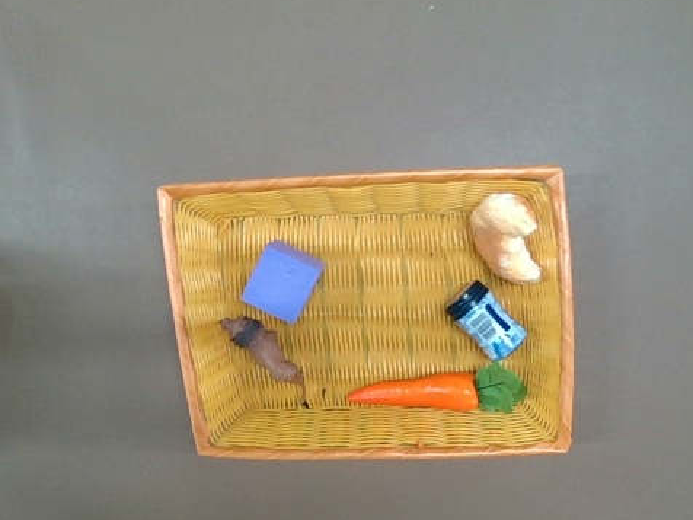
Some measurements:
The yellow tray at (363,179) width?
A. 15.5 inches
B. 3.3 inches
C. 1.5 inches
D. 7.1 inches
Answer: A
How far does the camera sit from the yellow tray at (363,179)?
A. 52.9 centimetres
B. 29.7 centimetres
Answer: A
